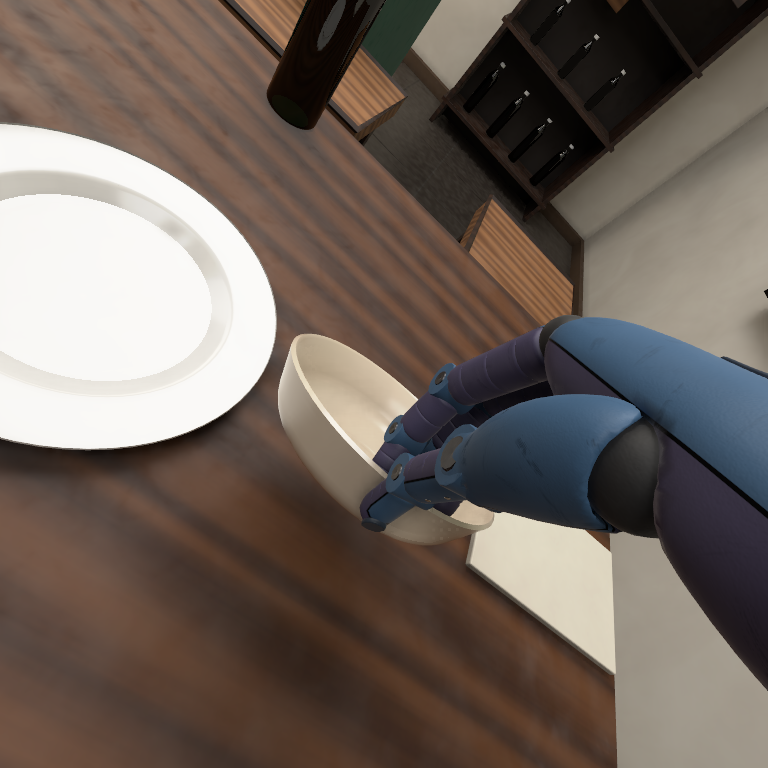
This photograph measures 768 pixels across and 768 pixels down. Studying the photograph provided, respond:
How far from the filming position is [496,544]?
43.2 cm

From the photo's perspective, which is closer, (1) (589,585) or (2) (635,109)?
(1) (589,585)

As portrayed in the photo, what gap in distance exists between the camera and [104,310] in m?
0.306

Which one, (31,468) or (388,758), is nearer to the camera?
(31,468)

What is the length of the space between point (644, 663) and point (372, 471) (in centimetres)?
151.9

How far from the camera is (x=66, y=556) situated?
239 millimetres

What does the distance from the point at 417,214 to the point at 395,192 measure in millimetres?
45

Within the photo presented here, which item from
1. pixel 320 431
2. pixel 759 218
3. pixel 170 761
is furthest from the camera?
pixel 759 218

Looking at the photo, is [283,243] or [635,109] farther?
[635,109]

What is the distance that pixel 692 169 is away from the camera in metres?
2.998

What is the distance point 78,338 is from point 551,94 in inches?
139.46

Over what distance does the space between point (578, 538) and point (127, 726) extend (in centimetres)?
47.0

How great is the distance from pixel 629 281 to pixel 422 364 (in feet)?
8.844

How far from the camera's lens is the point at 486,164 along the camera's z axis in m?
3.307

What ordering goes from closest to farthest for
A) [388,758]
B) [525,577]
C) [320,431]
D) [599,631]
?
[320,431] < [388,758] < [525,577] < [599,631]

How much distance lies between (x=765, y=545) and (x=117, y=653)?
0.291 m

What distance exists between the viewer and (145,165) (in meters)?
0.367

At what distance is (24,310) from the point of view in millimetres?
276

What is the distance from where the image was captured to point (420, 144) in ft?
8.968

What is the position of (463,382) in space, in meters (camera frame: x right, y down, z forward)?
(0.030, -0.001, 0.163)

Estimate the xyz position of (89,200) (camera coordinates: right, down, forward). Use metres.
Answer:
(-0.228, -0.142, 0.336)

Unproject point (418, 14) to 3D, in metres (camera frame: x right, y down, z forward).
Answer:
(0.120, -1.285, 1.508)

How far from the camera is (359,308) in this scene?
18.82 inches
